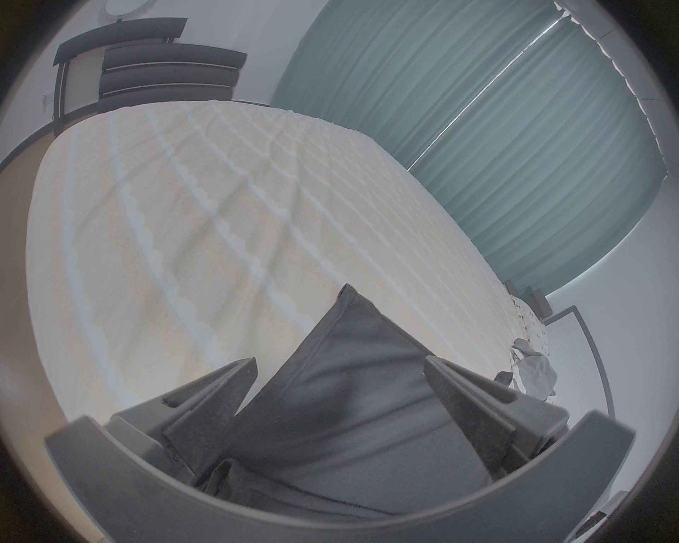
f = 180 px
Q: Please identify which of the spot at pixel (441, 330) and the spot at pixel (207, 203) is nearest the camera.
A: That would be the spot at pixel (207, 203).
Q: Report the depth value at the spot at pixel (405, 109).
A: I'd estimate 105.5cm.
Q: depth of the spot at pixel (502, 261)
A: It's about 126.7cm away.
Q: Tell me how far into the scene the spot at pixel (437, 284) sits, measured from the camera.
A: Maybe 37.9cm.
Q: How far is the spot at pixel (382, 278) from where the picture was taken?
A: Somewhere near 27.7cm.
Q: Camera-to-spot at pixel (320, 323) range?
A: Looks like 18.0cm.
